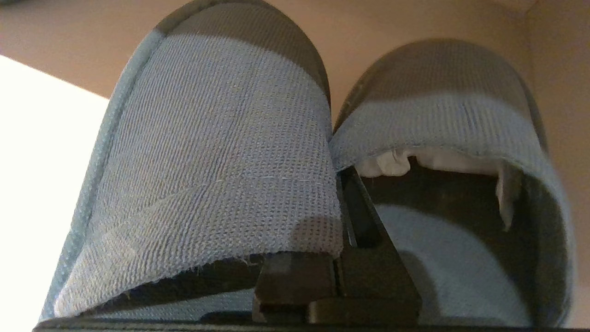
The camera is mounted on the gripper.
The spot at [509, 53] sits 0.425 meters from the camera.
